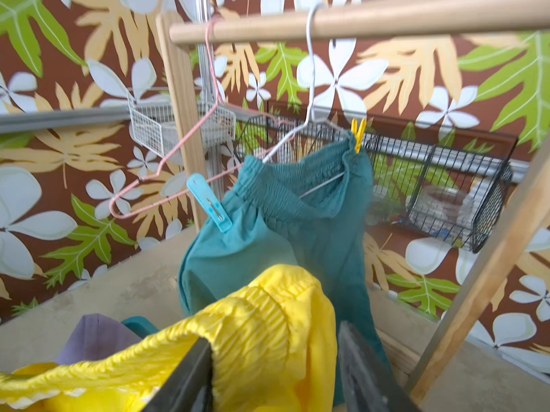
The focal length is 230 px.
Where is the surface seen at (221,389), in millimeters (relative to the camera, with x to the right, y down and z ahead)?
(-18, 58, 79)

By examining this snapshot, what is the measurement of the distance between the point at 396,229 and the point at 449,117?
266 millimetres

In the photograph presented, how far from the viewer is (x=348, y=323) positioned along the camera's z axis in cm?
9.2

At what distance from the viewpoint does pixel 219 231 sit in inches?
8.32

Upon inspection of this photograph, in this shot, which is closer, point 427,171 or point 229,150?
point 427,171

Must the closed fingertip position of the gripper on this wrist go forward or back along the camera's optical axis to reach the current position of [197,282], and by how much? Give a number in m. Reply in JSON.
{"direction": "forward", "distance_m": 0.114}

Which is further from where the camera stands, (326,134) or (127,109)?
(127,109)

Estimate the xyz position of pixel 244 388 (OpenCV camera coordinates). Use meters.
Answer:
(-0.011, 0.061, 0.083)

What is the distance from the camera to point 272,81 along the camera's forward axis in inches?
26.46

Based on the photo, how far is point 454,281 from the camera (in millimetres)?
557

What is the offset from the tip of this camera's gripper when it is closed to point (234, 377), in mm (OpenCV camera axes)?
(-16, 5, -14)

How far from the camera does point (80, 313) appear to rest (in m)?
0.575

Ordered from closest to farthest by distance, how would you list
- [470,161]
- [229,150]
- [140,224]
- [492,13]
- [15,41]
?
[492,13]
[470,161]
[15,41]
[140,224]
[229,150]

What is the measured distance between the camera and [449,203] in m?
0.470

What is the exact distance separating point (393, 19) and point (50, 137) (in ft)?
2.358

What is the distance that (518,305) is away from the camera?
0.493 metres

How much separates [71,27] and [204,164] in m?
0.403

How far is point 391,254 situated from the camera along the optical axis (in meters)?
0.635

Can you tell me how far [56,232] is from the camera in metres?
0.616

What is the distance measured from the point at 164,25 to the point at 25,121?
0.373 metres

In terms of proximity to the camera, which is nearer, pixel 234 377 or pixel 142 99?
pixel 234 377

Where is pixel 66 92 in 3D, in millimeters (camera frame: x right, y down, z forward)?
(-487, -247, 545)

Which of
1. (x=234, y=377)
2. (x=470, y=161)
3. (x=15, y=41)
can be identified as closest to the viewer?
(x=234, y=377)

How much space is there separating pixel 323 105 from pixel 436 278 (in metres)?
0.502

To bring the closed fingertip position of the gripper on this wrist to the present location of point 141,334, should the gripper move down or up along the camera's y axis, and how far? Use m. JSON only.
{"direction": "down", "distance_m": 0.175}

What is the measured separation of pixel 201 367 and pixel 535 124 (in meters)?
0.591

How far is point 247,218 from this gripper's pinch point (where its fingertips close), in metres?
0.133
